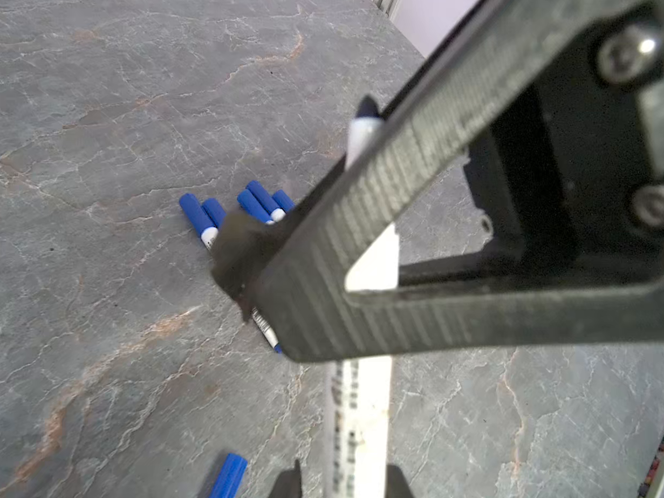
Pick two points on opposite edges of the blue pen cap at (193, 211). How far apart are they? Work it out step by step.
Actual size ≈ 3.3 cm
Edges: (183, 195), (206, 229)
Size in the image = √((206 - 183)² + (229 - 195)²) = 41 px
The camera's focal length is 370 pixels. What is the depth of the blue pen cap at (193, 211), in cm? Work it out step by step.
Depth = focal length × actual size / size in the image = 370 × 3.3 / 41 = 29.8 cm
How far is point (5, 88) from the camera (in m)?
0.285
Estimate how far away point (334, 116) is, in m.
0.421
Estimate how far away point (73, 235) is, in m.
0.247
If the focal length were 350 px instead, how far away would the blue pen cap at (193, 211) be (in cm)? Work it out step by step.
Depth = focal length × actual size / size in the image = 350 × 3.3 / 41 = 28.2 cm
